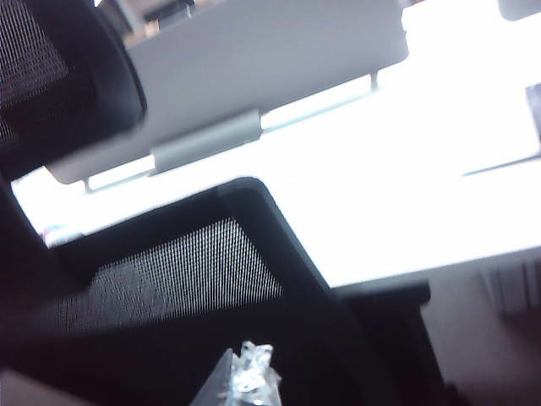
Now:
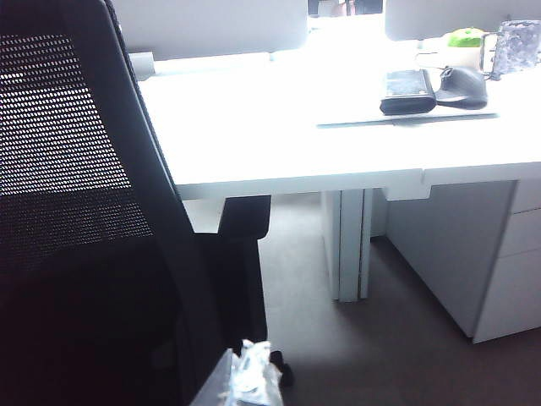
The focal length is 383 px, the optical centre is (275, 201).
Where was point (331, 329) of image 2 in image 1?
[503, 347]
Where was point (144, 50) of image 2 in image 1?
[249, 108]
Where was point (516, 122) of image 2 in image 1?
out of view
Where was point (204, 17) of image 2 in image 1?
[297, 62]
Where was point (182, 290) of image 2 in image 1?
[361, 389]
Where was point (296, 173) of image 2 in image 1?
[460, 251]
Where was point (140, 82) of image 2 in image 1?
[253, 143]
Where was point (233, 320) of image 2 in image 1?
[407, 384]
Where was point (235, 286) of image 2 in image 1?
[403, 353]
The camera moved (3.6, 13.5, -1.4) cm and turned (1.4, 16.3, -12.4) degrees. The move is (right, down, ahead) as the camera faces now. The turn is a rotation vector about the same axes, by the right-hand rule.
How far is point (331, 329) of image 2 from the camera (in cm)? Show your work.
Same point in image 1: (503, 347)
Lens distortion: small
Corrected for the turn = (503, 347) rotated by (-1.4, -16.3, 12.4) degrees = (343, 372)
Disparity in y = 372 - 329 = 43 px
Pixels from centre = 372 - 201 = 171 px
Depth = (focal length × move down - pixels from centre × move ahead) / disparity = (383 × 13.5 - 171 × (-1.4)) / 43 = (5170.5 - (-239.4)) / 43 = 5409.9 / 43 = 125.8 cm
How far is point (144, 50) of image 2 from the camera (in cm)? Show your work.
Same point in image 1: (249, 108)
Lens distortion: small
Corrected for the turn = (249, 108) rotated by (-1.4, -16.3, 12.4) degrees = (157, 97)
Disparity in y = 97 - 50 = 47 px
Pixels from centre = 97 - 201 = -104 px
Depth = (focal length × move down - pixels from centre × move ahead) / disparity = (383 × 13.5 - (-104) × (-1.4)) / 47 = (5170.5 - 145.6) / 47 = 5024.9 / 47 = 106.9 cm
